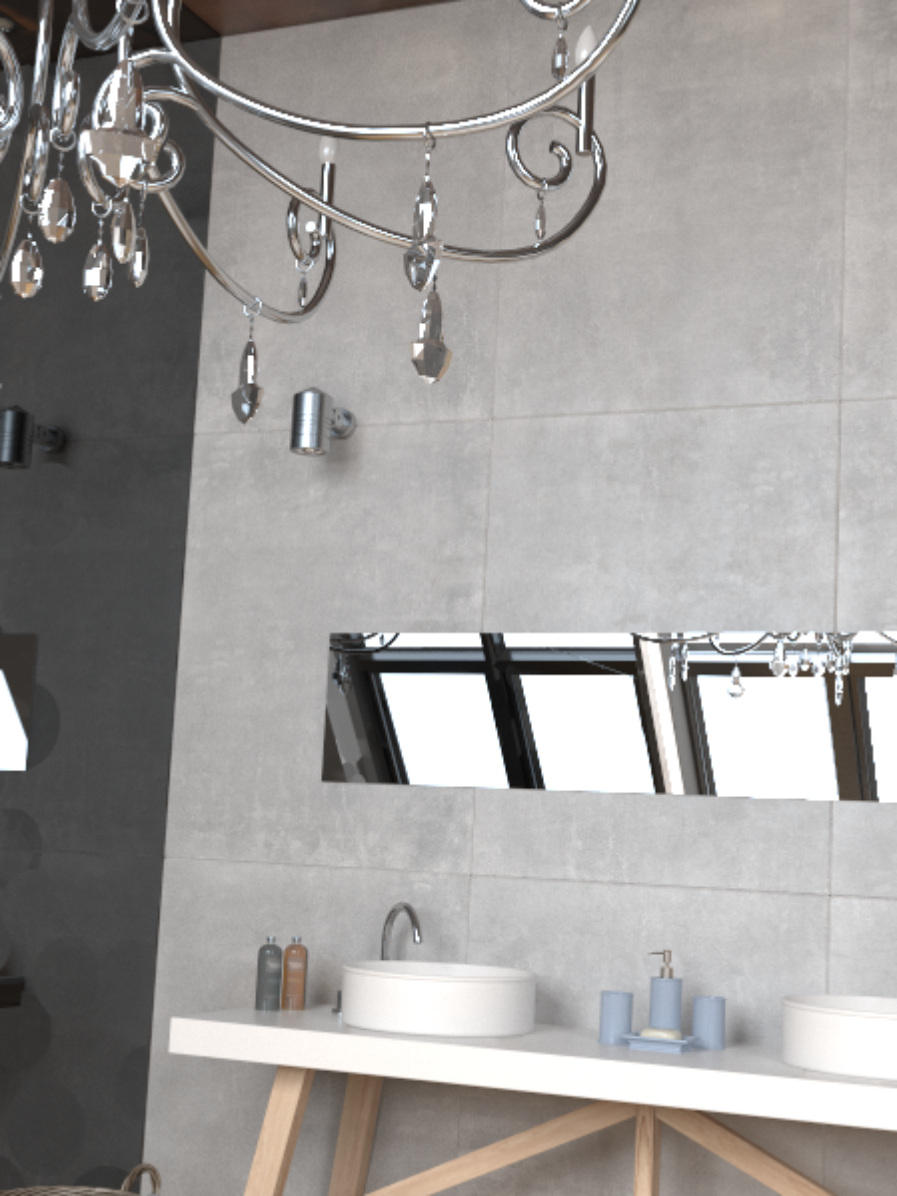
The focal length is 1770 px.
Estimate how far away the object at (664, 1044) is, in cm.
374.3
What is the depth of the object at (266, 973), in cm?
416.0
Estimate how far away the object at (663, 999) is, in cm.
389.2
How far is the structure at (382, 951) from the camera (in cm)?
419.9
